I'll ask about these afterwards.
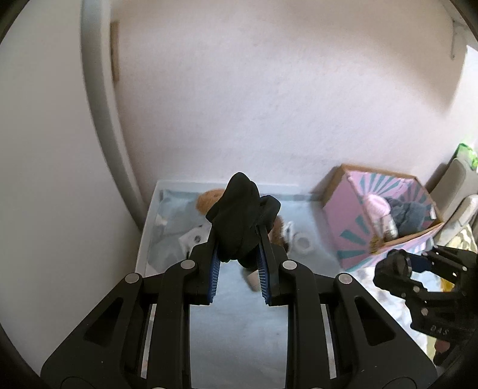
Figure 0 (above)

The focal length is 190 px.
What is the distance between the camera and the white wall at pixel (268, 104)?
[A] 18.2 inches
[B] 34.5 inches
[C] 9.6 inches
[C]
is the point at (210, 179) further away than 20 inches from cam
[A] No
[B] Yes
[A]
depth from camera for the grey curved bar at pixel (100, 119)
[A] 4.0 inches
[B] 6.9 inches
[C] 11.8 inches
[B]
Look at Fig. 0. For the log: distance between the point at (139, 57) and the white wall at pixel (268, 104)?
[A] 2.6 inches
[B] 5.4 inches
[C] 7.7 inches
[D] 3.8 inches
[C]
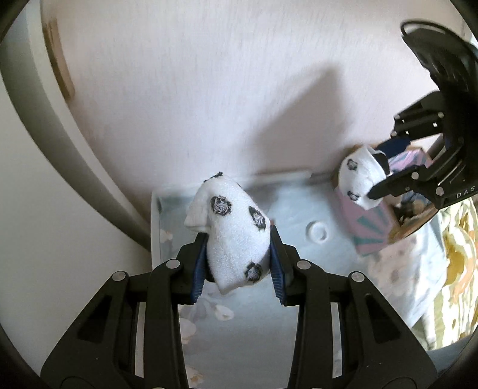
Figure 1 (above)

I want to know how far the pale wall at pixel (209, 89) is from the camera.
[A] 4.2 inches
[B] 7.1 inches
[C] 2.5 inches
[B]
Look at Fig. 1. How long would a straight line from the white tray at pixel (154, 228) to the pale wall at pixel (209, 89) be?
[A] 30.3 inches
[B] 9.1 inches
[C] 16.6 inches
[B]
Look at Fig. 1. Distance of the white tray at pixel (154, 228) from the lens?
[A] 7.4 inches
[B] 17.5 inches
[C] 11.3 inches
[C]
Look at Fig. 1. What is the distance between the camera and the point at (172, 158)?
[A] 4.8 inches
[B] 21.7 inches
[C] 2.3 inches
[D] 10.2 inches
[D]
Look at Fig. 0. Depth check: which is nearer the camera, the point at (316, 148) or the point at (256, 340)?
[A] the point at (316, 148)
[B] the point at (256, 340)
[B]
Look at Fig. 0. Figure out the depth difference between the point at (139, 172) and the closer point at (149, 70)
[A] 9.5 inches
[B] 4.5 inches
[B]
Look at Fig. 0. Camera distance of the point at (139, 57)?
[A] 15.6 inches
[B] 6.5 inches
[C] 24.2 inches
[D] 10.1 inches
[B]
